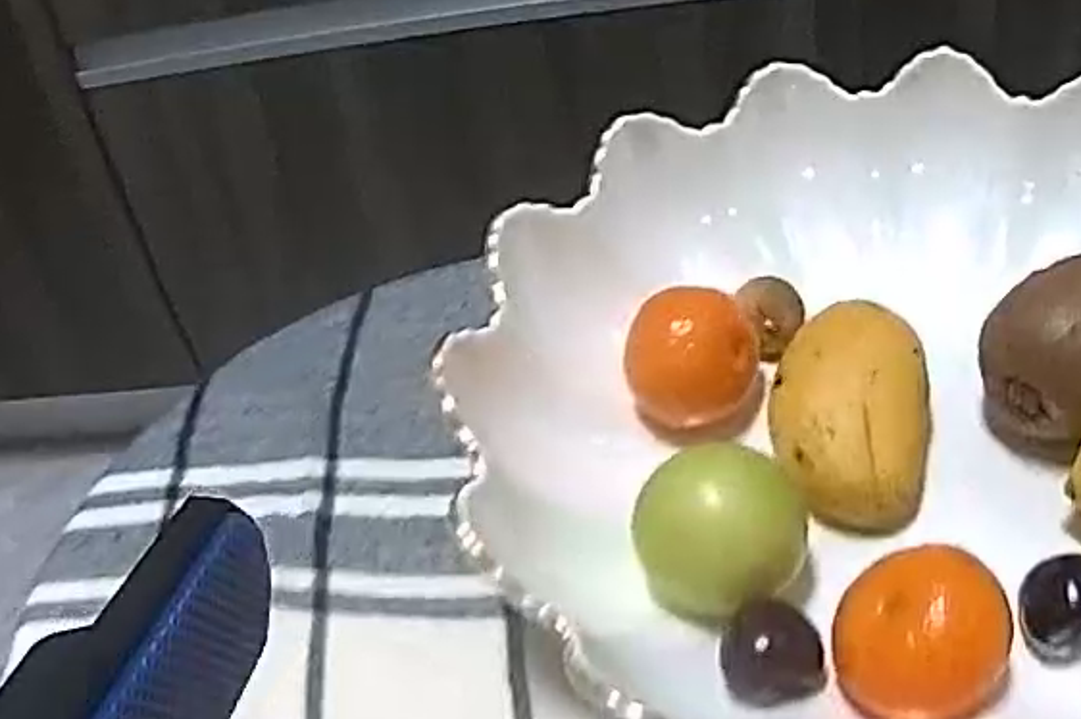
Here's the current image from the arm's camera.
Operator: Claim one: the kiwi at <1070, 329> sits left of the yellow fruit at <847, 408>. Claim two: the kiwi at <1070, 329> sits right of the yellow fruit at <847, 408>. Which claim is true, the first claim or the second claim?
A. the first claim
B. the second claim
Robot: B
Operator: If the image is revealed gradually from the bottom up, which of the yellow fruit at <847, 408> or the green round fruit at <718, 529> appears first?
A. the yellow fruit
B. the green round fruit
Robot: B
Operator: If the green round fruit at <718, 529> is tapped gently on its left side as the camera sees it, so it shifts a bit, are the kiwi at <1070, 329> and the green round fruit at <718, 529> further apart or closer together afterwards?
A. closer together
B. further apart
Robot: A
Operator: Would the yellow fruit at <847, 408> have a smaller row number than the green round fruit at <718, 529> in an image array where row 0 is the top?
A. yes
B. no
Robot: A
Operator: A hand reaching in from which edge of the photo is more likely to knock the green round fruit at <718, 529>, right or left?
A. right
B. left
Robot: A
